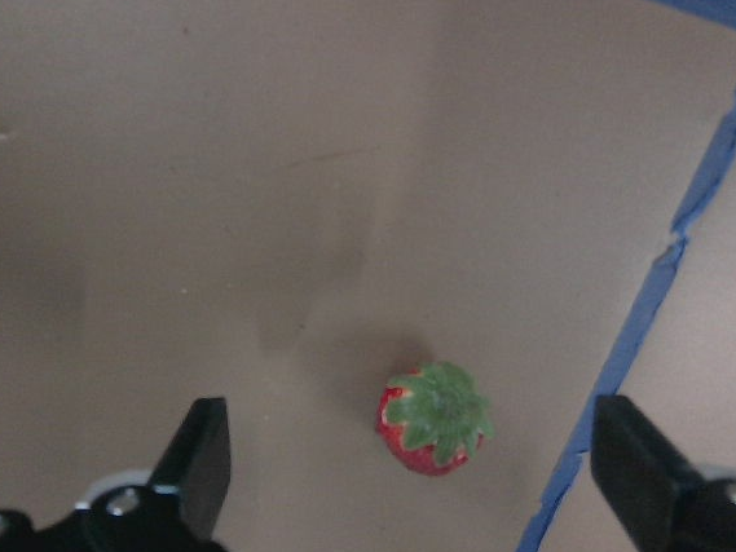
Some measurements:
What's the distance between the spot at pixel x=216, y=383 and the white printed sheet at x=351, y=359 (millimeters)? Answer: Not in the image
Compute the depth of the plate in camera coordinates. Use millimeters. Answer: Not in this picture
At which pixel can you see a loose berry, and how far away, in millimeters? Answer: x=435, y=419, 166 millimetres
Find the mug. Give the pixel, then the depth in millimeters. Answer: No mug visible
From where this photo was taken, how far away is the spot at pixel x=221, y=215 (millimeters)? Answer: 156 millimetres
